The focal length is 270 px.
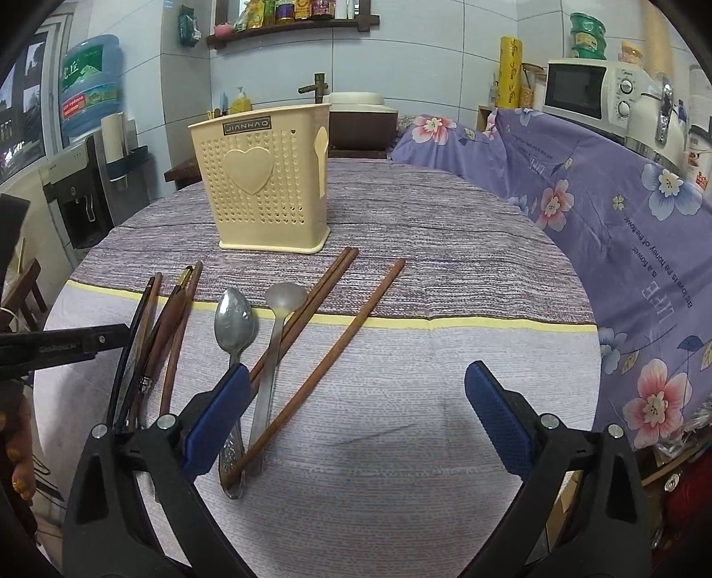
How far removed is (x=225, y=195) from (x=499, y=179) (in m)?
0.88

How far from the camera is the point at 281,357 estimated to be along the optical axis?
0.19 m

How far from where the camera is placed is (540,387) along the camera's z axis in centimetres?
15.7

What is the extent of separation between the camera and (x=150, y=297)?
8.85 inches

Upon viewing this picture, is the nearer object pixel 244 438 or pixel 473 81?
pixel 244 438

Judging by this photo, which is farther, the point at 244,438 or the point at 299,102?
the point at 299,102

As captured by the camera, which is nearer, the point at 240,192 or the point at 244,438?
the point at 244,438

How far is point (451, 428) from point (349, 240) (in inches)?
9.09

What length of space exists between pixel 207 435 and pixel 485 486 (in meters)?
0.14

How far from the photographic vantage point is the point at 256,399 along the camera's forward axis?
0.16 metres

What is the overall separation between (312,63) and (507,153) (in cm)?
90.5

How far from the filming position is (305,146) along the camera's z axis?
0.22 m

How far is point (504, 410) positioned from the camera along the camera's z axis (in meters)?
0.07

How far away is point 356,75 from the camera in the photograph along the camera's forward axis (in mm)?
946

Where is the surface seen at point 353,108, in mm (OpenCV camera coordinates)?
(-9, -503, 654)

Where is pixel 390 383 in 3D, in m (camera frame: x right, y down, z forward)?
(0.022, 0.063, 0.171)

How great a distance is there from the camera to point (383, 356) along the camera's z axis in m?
0.19
